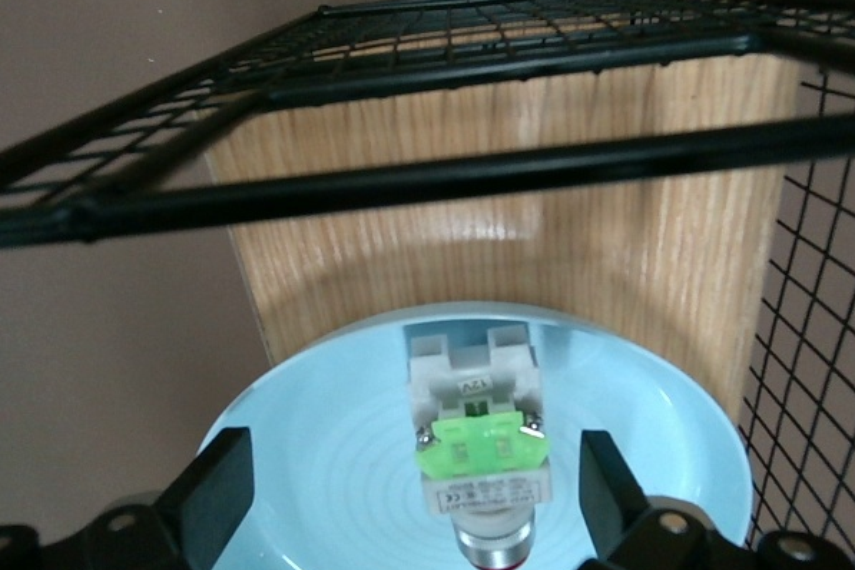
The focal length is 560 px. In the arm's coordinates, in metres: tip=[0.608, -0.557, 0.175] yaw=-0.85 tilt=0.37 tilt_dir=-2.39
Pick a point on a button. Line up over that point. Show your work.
Button: pixel (476, 451)
Going straight down, the gripper lands at: (416, 460)
Gap right in the picture ≈ 0.018 m
Gap up in the picture ≈ 0.011 m
Picture right, in the arm's axes = (cos(yaw), sin(yaw)) = (cos(-0.85), sin(-0.85)) = (0.660, -0.751)
Picture up, in the arm's axes = (-sin(yaw), cos(yaw)) = (0.751, 0.660)
Move = gap right × picture right + gap up × picture up = 0.018 × (0.660, -0.751) + 0.011 × (0.751, 0.660) = (0.020, -0.006) m
Target = tip + move = (0.608, -0.557) + (0.020, -0.006) = (0.628, -0.563) m
Distance to move = √(0.020² + (-0.006)²) = 0.021 m
Lined up to begin with (within 0.02 m)? 0.021 ≥ 0.02, so no
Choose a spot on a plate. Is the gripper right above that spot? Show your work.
Plate: pixel (317, 476)
Going straight down, the gripper lands at: (416, 460)
Gap right in the picture ≈ -0.037 m
Gap up in the picture ≈ -0.029 m
Picture right, in the arm's axes = (cos(yaw), sin(yaw)) = (cos(-0.85), sin(-0.85)) = (0.660, -0.751)
Picture up, in the arm's axes = (-sin(yaw), cos(yaw)) = (0.751, 0.660)
Move = gap right × picture right + gap up × picture up = -0.037 × (0.660, -0.751) + (-0.029) × (0.751, 0.660) = (-0.046, 0.009) m
Target = tip + move = (0.608, -0.557) + (-0.046, 0.009) = (0.562, -0.548) m
Distance to move = √((-0.046)² + 0.009²) = 0.047 m
Lined up (within 0.02 m)? 0.047 ≥ 0.02, so no
